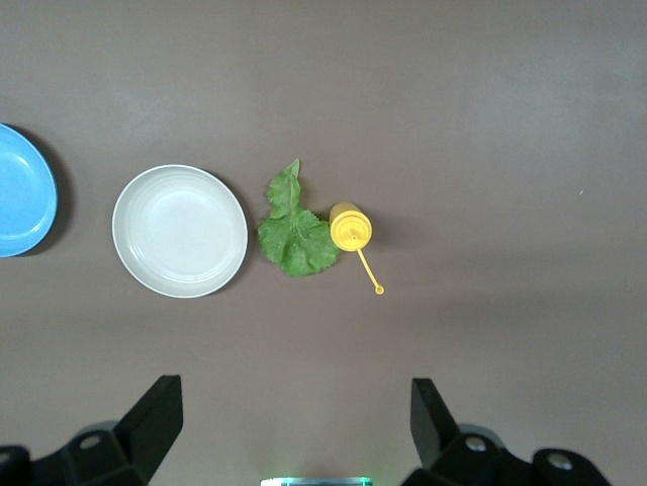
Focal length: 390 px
distance camera the surface at <16, 267>
Use mm. No need to be exact.
approx. 609 millimetres
Distance, the surface at <427, 335> to the surface at <116, 254> (mm)? No need to be exact.
approx. 504 millimetres
Find the depth of the surface at <557, 263>. Use mm. No need to be exact.
approx. 600 millimetres
I need the actual distance from the surface at <483, 82> to the surface at <419, 17>, not the on-screen one. Use mm. No need to be exact.
approx. 127 millimetres
Tell me the distance between the surface at <475, 281> and the surface at <16, 267>. Use mm. No need to be exact.
approx. 719 millimetres
The surface at <419, 17> closer than 400 millimetres to the lens?
no
distance camera the surface at <427, 335>
Use mm. No need to be exact.
approx. 626 millimetres
